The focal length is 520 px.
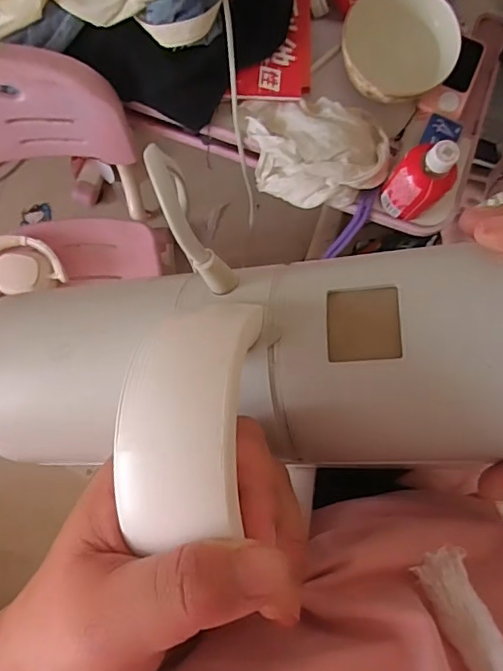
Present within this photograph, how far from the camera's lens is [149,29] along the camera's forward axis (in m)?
0.611

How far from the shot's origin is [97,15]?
619 millimetres

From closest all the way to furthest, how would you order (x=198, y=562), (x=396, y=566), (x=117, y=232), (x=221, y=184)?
(x=198, y=562)
(x=396, y=566)
(x=117, y=232)
(x=221, y=184)

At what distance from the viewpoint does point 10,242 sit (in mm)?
834

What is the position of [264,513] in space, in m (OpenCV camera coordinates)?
(0.004, 0.055, 0.160)

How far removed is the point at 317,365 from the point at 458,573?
3.52 inches

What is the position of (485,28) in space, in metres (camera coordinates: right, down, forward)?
(0.328, -0.431, 0.729)

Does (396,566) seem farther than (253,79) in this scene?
No

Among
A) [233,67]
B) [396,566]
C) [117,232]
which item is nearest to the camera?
[396,566]

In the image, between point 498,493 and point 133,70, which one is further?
point 133,70

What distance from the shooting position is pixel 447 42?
0.649m

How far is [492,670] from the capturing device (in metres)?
0.154

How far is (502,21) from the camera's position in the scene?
73.4 cm

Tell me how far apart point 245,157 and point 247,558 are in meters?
0.653

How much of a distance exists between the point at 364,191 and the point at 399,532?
0.544m

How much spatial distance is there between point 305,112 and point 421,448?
574mm

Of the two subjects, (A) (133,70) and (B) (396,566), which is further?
(A) (133,70)

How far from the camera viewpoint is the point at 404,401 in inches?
7.29

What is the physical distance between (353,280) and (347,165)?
1.624 feet

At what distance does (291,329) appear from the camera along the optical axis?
0.635 ft

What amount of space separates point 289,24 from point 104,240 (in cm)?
42.6

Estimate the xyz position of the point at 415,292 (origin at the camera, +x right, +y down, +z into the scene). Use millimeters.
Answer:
(58, -15, 184)

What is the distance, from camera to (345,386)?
0.620ft
